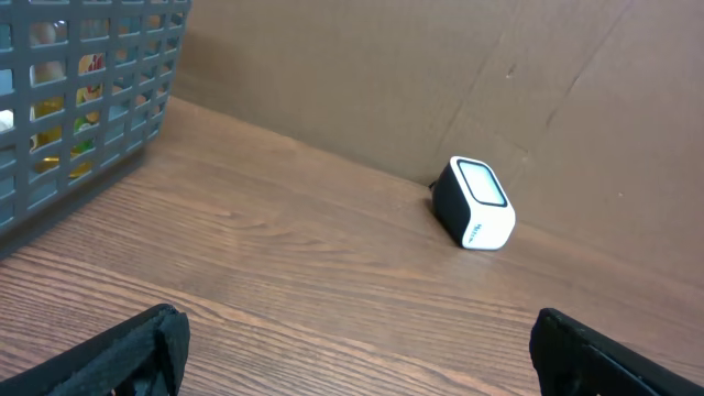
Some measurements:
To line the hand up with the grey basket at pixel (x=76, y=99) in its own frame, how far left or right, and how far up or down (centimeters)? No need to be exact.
19 cm to the left and 3 cm up
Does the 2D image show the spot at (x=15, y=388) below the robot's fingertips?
yes
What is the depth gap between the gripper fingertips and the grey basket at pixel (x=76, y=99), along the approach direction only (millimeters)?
172 mm
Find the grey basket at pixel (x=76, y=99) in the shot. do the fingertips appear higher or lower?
lower
